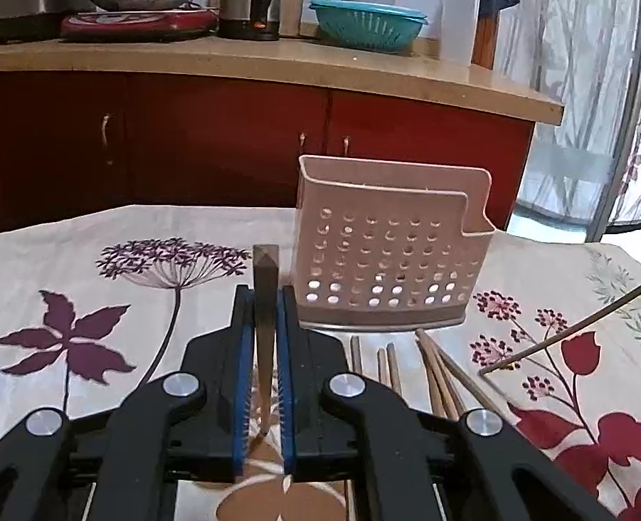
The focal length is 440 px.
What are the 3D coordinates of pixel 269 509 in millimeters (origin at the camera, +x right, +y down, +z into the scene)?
(-27, 161, 248)

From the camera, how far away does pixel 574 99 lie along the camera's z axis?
1.35m

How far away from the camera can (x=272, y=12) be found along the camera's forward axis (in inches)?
34.33

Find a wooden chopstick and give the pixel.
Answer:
(265, 285)

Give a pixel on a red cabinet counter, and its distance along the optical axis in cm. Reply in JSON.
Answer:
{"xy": [195, 67], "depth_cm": 64.1}

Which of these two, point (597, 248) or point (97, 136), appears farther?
point (97, 136)

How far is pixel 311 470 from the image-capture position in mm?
67

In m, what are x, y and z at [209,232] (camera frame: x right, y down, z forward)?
(-0.141, -0.035, 0.545)

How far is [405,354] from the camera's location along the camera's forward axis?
39.4 centimetres

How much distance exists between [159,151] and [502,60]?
3.934 ft

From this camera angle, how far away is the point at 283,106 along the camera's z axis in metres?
0.69

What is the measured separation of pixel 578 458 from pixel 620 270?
395 millimetres

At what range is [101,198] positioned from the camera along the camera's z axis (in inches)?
30.99

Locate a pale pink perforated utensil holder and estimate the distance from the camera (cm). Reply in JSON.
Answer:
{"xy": [391, 256], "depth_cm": 37.3}

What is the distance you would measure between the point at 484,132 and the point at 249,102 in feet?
1.33

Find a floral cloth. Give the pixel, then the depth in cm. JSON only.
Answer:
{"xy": [18, 359], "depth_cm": 30.1}

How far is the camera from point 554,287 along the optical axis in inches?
20.10

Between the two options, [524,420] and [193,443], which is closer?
[193,443]

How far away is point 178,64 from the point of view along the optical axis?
638mm

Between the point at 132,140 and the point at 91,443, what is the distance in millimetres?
768

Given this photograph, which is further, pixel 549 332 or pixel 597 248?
pixel 597 248
